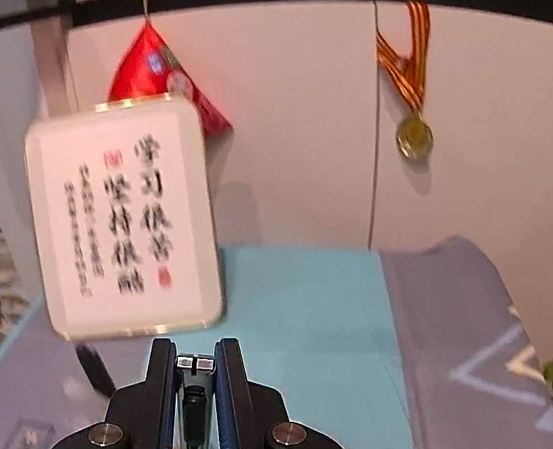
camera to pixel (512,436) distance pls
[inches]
12.0

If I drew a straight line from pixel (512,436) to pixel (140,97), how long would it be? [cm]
59.7

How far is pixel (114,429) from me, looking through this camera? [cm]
7.4

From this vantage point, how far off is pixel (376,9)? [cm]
55.2

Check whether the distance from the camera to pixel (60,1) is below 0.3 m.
no

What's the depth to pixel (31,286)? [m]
0.883

